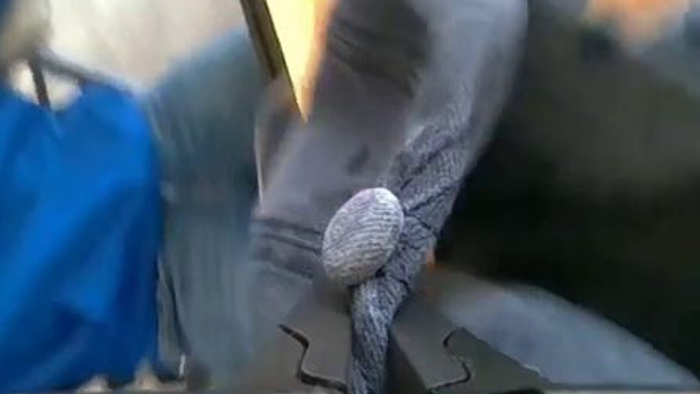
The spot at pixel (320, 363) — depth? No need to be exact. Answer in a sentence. That's 6 cm.
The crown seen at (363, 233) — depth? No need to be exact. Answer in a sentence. That's 9 cm.
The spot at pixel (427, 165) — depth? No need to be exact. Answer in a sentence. That's 10 cm.
